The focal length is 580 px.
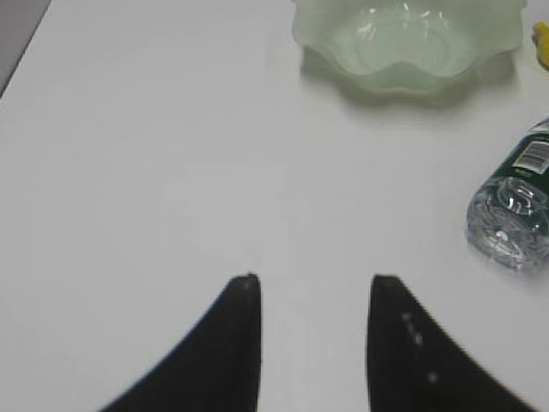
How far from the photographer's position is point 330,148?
0.48m

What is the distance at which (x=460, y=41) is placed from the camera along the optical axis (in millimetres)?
559

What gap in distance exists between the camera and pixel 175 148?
1.629ft

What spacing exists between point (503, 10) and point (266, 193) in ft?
0.92

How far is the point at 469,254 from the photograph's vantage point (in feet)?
1.34

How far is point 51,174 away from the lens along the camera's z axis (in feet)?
1.60

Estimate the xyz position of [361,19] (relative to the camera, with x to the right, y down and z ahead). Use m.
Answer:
(0.089, -0.192, 0.589)

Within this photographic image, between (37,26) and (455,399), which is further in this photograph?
(37,26)

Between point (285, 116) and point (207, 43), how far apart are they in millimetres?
139

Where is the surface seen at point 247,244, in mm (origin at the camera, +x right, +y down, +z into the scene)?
(-20, 28, 428)

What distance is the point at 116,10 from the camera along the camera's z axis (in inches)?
25.20

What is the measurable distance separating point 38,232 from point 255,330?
38.4 cm

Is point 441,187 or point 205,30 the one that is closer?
point 441,187

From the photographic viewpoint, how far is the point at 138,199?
1.522 feet

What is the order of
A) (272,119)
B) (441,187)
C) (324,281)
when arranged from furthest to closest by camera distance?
(272,119), (441,187), (324,281)

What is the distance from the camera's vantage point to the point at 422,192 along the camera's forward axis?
0.45m

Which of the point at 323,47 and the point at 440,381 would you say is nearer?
the point at 440,381

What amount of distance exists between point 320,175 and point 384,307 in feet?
1.20

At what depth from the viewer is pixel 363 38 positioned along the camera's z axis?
1.887ft

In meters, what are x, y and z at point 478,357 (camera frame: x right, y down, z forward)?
(0.124, 0.092, 0.362)

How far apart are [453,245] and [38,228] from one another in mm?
306

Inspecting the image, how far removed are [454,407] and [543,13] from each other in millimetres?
607

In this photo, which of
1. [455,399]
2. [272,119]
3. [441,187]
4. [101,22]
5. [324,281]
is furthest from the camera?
[101,22]
